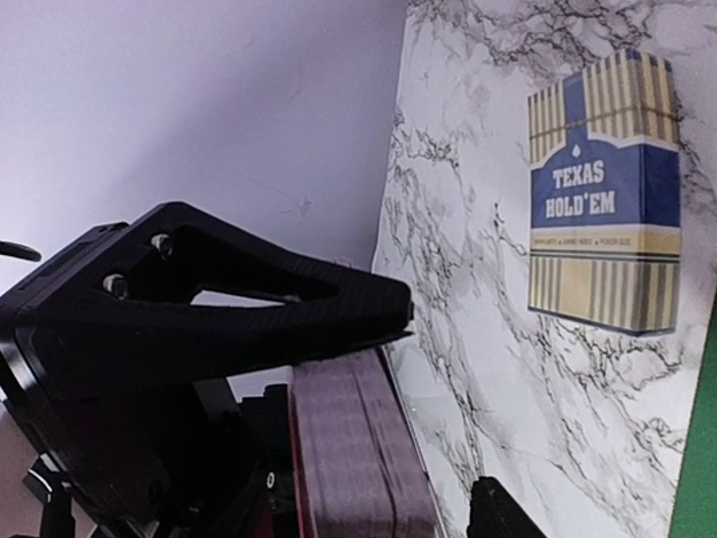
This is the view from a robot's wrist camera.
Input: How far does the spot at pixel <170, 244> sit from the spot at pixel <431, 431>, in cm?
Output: Close to 28.6 cm.
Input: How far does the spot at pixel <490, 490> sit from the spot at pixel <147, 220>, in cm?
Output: Close to 10.7 cm.
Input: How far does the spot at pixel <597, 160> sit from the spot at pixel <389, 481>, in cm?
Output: Close to 12.5 cm.
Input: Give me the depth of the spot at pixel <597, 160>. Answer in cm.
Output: It's 13.6 cm away.
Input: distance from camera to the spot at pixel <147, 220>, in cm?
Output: Somewhere near 11.6 cm.
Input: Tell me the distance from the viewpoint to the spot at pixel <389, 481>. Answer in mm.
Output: It's about 61 mm away.
